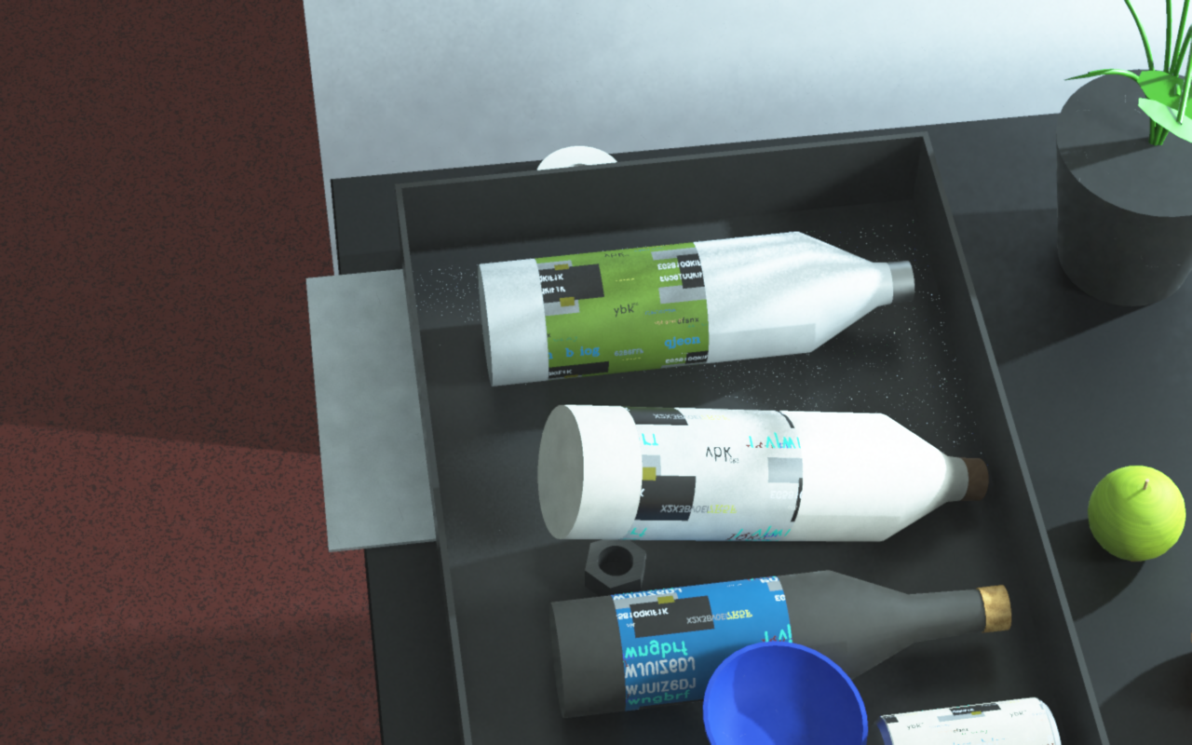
Tell me the distance from the viewpoint to the nut at (611, 554). (in meters) Digits only.
=> 1.73
Quick one: depth of pixel (856, 532) in meters? Digits only.
=> 1.70
I want the depth gap: how far behind pixel (768, 247) is pixel (258, 371) in meters? Digits only.
=> 1.00
Estimate depth: the bottle at (675, 305). (in meters) Digits only.
=> 1.77
Tell me the distance between the camera and pixel (619, 148). (in meters) Digits only.
=> 2.38
Could you tell me how far apart the bottle at (675, 305) and the nut at (611, 554) really are in meters? Digits only.
=> 0.18
closer to camera: pixel (436, 435) or pixel (366, 630)?
=> pixel (436, 435)
Tell me the distance from the viewpoint to pixel (1046, 38). (in meters) Digits only.
=> 2.34
